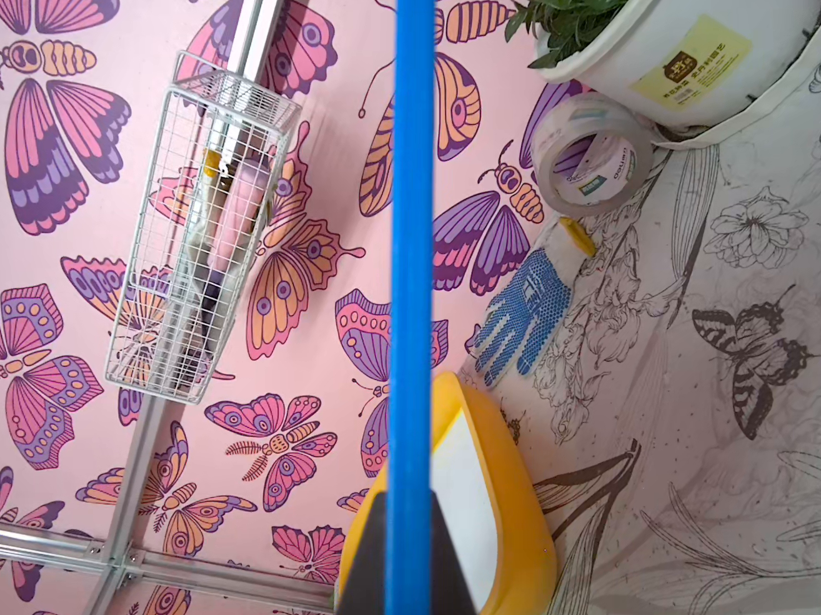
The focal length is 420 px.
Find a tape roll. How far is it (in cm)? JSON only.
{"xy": [585, 157], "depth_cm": 50.8}
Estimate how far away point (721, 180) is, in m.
0.333
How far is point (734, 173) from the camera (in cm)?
32.5
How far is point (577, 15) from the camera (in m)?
0.313
